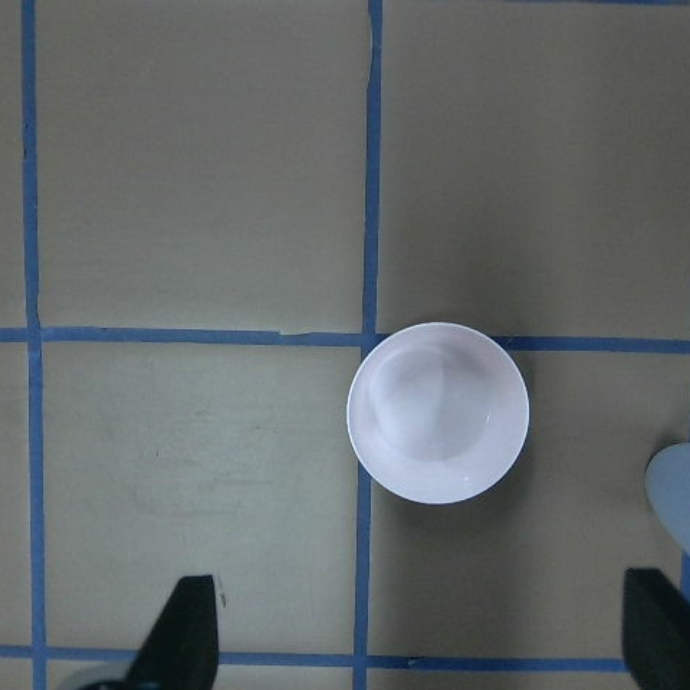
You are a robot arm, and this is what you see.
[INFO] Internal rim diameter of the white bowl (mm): 112
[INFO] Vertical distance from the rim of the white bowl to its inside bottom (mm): 41
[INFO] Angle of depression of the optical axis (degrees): 83
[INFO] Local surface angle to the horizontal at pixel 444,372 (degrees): 3
